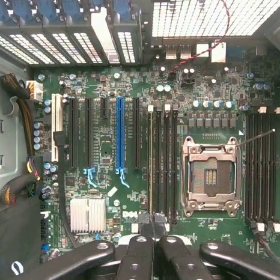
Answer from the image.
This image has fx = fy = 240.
From where this photo was taken, how far away is the empty processor socket located at x=211, y=176? I need it in mm. Just the number. 302
Farther one, pixel x=279, y=85 or pixel x=47, y=32? pixel x=279, y=85
how much behind pixel x=266, y=269 is pixel x=62, y=174
I need it in mm. Just the number. 219
How far apart, point to point, are pixel x=78, y=117 and the empty processor socket located at x=211, y=176? I need it in mm. Just the number. 188
